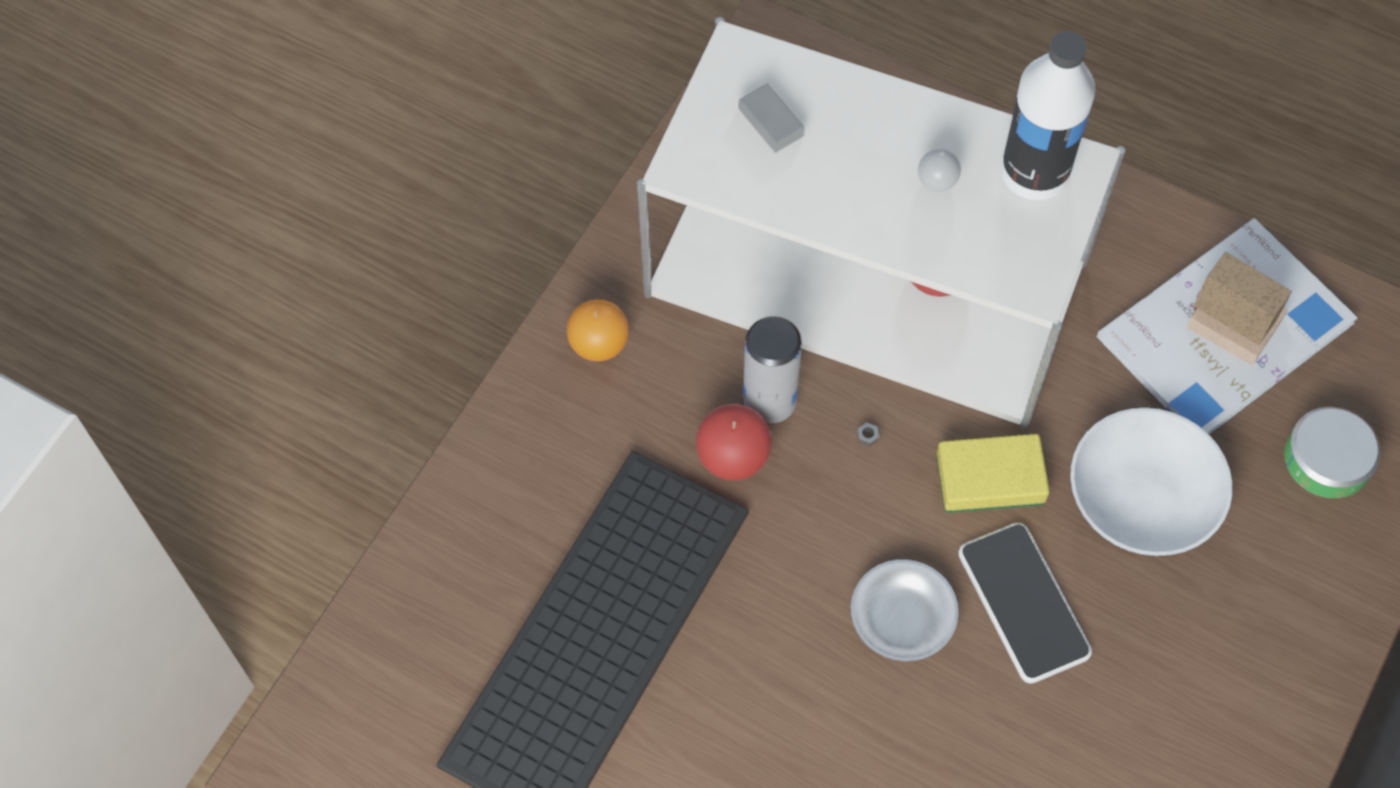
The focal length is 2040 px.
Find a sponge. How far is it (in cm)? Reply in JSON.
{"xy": [992, 473], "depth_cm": 195.5}
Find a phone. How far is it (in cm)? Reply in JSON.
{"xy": [1025, 602], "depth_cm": 192.0}
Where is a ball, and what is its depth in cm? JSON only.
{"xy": [939, 170], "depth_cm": 184.5}
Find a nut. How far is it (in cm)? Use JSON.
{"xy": [868, 429], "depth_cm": 200.3}
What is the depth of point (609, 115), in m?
3.206
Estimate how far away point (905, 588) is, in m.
1.930
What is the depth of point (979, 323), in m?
2.047
